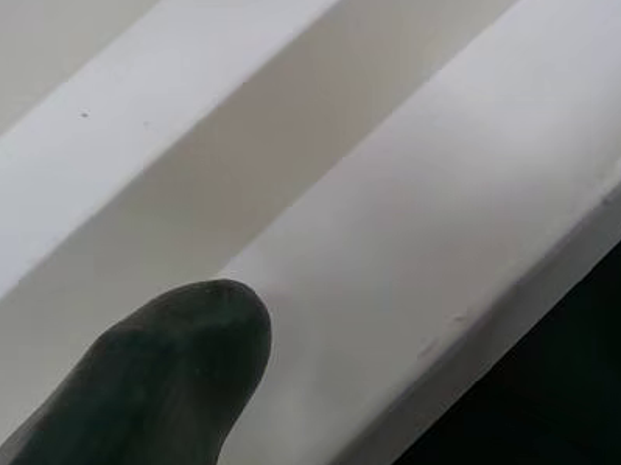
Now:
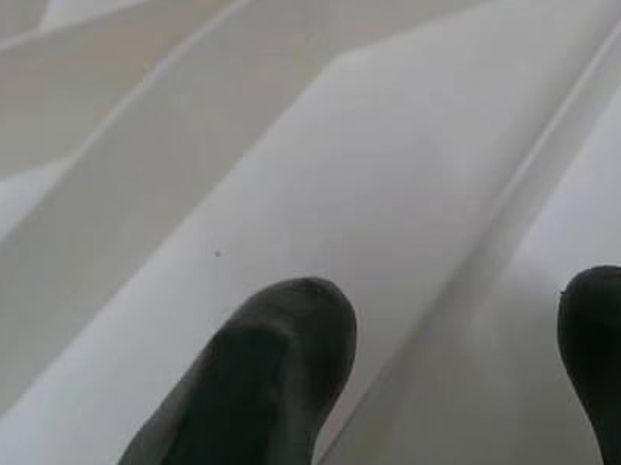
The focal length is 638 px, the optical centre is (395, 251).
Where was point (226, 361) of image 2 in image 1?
on the gripper
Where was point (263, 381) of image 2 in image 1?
on the gripper
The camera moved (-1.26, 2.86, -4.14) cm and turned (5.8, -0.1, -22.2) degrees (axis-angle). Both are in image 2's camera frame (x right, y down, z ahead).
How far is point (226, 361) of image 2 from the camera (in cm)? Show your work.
Same point in image 1: it moves with the camera, so can't triangulate
Estimated depth ≈ 7.0 cm
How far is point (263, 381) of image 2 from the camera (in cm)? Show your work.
Same point in image 1: it moves with the camera, so can't triangulate
Estimated depth ≈ 6.8 cm
